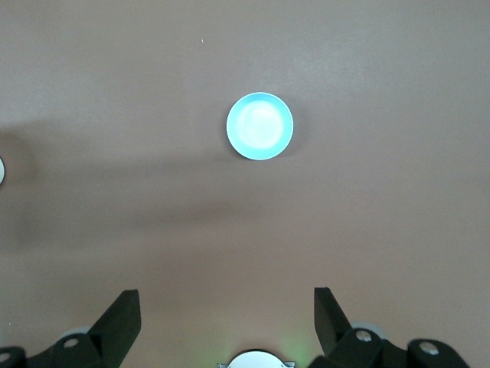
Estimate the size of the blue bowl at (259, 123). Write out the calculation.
True size ≈ 12.2 cm
Edges: (259, 92), (259, 159)
Size in the image = 159 − 92 = 67 px
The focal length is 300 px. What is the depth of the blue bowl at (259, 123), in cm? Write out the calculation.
Distance = focal length × true size ÷ size in the image = 300 × 12.2 ÷ 67 = 54.6 cm
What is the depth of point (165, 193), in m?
0.61
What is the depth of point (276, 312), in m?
0.66
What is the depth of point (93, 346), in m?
0.10
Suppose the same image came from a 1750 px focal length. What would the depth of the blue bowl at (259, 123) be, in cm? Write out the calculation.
Distance = focal length × true size ÷ size in the image = 1750 × 12.2 ÷ 67 = 318.7 cm
